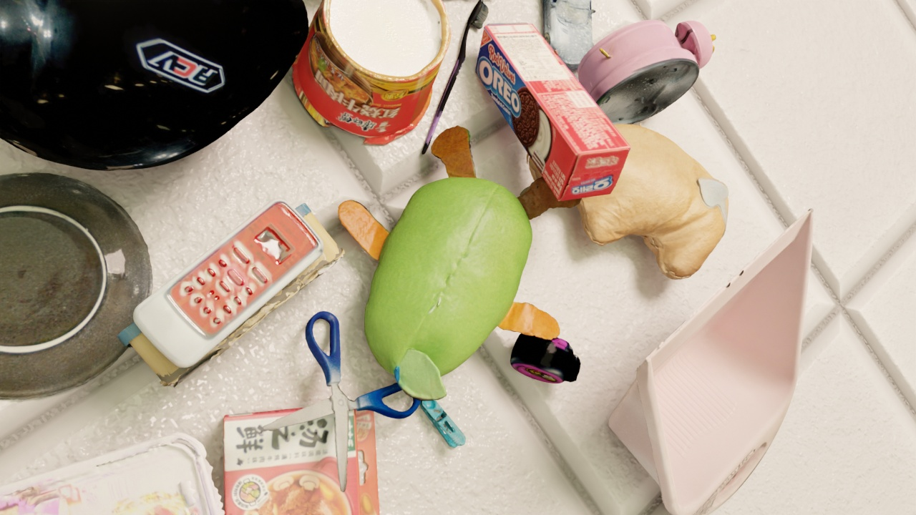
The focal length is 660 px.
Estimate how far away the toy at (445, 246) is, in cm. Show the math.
Endpoints: (445, 129), (445, 395)
Physical size ≈ 23.6 cm
Apparent size = 395 − 129 = 266 px
Distance = focal length × physical size ÷ apparent size = 660 × 23.6 ÷ 266 = 58.6 cm
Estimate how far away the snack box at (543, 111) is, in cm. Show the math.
Endpoints: (495, 24), (606, 195)
Physical size ≈ 19.0 cm
Apparent size = √((606 − 495)² + (195 − 24)²) = 204 px
Distance = focal length × physical size ÷ apparent size = 660 × 19.0 ÷ 204 = 61.5 cm
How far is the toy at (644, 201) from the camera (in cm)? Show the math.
Endpoints: (580, 200), (705, 260)
Physical size ≈ 14.1 cm
Apparent size = √((705 − 580)² + (260 − 200)²) = 139 px
Distance = focal length × physical size ÷ apparent size = 660 × 14.1 ÷ 139 = 66.9 cm
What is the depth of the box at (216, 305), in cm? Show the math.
Endpoints: (140, 358), (321, 223)
Physical size ≈ 17.8 cm
Apparent size = √((321 − 140)² + (358 − 223)²) = 226 px
Distance = focal length × physical size ÷ apparent size = 660 × 17.8 ÷ 226 = 52.0 cm
